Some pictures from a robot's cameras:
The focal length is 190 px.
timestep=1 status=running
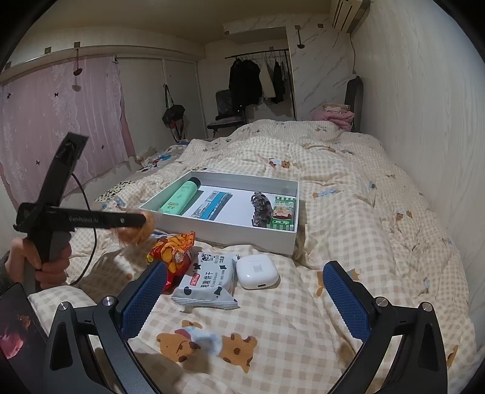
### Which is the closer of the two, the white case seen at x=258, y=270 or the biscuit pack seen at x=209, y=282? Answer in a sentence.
The biscuit pack is closer to the camera.

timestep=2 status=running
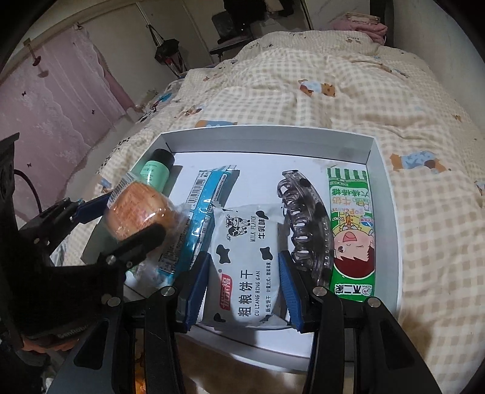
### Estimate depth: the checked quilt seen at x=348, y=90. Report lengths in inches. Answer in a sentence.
The checked quilt seen at x=348, y=90 sits about 9.0 inches away.

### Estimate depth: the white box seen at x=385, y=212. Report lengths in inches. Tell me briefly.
4.3 inches, roughly.

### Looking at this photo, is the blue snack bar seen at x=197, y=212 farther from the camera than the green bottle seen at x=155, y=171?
No.

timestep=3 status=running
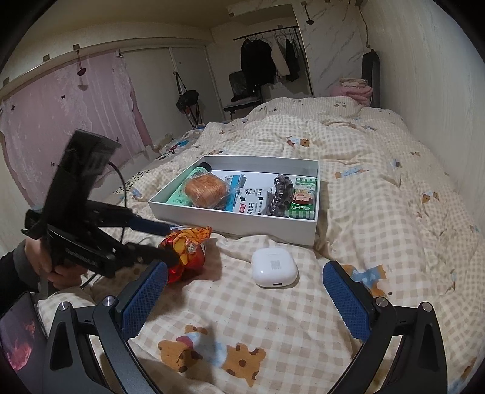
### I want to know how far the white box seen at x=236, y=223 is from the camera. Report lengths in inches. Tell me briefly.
Somewhere near 9.3 inches.

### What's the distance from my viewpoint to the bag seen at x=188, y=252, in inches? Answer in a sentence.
I'd estimate 6.7 inches.

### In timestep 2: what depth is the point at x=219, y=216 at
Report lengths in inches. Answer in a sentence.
It's roughly 5.7 inches from the lens.

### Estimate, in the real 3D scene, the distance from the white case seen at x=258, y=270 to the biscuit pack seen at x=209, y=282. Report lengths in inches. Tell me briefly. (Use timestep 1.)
Roughly 2.2 inches in a straight line.

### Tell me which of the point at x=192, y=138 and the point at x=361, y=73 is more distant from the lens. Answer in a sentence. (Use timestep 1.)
The point at x=192, y=138 is further away.

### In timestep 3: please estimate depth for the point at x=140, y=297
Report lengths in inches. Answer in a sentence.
That's 2.8 inches.

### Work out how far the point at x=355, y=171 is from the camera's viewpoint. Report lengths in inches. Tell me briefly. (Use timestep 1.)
Looks like 17.1 inches.

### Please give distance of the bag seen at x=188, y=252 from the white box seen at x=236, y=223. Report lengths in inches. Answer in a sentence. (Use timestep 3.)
It comes to 3.3 inches.

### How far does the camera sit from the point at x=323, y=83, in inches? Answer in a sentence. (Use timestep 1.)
Its depth is about 64.0 inches.

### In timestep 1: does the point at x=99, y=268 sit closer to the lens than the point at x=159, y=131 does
Yes.

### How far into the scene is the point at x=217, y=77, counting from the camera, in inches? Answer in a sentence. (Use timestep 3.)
The camera is 94.5 inches from the point at x=217, y=77.

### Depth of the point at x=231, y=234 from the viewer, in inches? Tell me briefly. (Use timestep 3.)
9.9 inches, roughly.

